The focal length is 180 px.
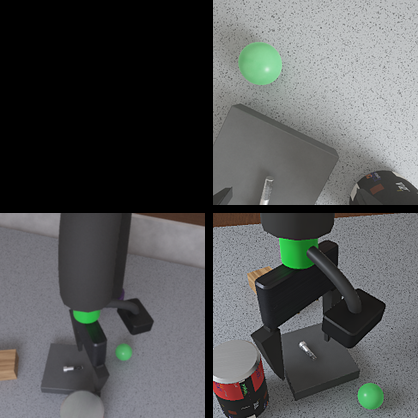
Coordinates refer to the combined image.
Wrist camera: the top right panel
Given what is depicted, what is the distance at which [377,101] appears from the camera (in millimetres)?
195

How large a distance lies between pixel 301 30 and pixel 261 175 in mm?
151

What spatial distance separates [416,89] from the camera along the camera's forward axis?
0.20 m

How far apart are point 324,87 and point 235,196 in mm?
140

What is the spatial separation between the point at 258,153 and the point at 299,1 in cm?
15.8

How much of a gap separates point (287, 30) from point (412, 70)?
0.14 metres

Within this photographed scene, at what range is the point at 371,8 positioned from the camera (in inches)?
7.34

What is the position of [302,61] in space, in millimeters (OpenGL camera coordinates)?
(-14, 43, -187)

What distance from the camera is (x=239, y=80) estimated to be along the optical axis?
0.19m

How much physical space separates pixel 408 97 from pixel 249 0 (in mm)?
196

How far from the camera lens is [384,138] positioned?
199 mm

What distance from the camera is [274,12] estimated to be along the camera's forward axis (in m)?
0.18

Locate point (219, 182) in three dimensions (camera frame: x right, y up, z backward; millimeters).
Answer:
(-94, -77, -169)

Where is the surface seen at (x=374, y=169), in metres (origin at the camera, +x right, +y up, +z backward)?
(0.065, -0.075, -0.201)

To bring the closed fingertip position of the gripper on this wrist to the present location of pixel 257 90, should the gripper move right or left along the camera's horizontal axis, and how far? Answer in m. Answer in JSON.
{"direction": "left", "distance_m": 0.046}

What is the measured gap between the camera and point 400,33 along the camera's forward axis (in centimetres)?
19.0

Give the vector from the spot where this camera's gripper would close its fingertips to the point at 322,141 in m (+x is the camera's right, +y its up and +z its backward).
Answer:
(0.024, 0.026, -0.059)

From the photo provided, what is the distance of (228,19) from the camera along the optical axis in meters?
0.18

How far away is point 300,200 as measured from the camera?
0.573 feet

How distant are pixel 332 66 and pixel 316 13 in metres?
0.06
